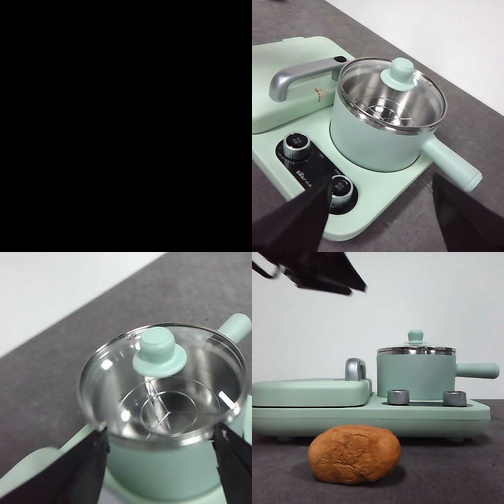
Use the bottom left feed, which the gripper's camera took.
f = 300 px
Report fingertip-to-mint-green knob at x=160, y=352 range. Round it. ~14 centimeters
